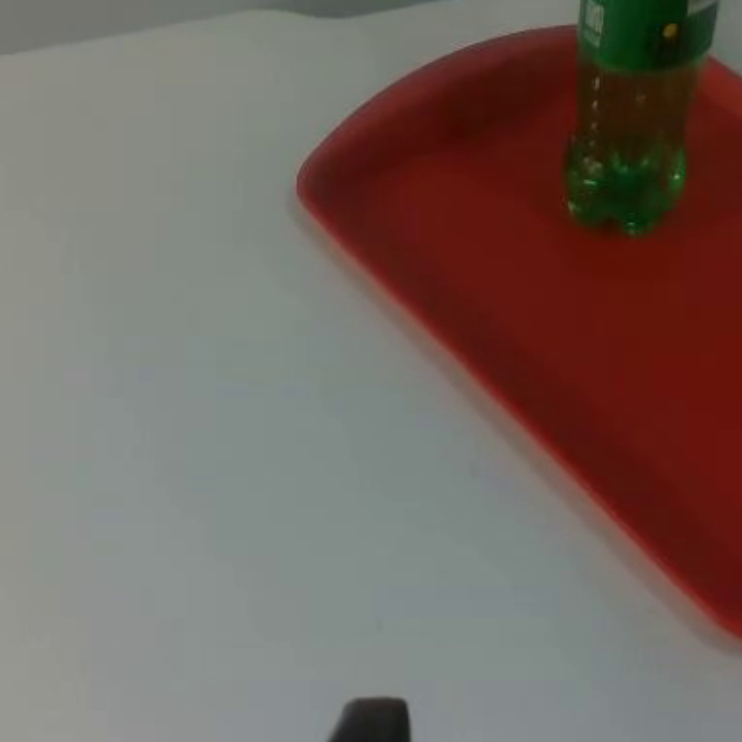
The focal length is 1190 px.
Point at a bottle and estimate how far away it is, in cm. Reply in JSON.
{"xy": [651, 10], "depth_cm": 50.6}
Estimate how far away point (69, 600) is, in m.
0.462
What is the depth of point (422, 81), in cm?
64.6
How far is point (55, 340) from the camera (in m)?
0.554
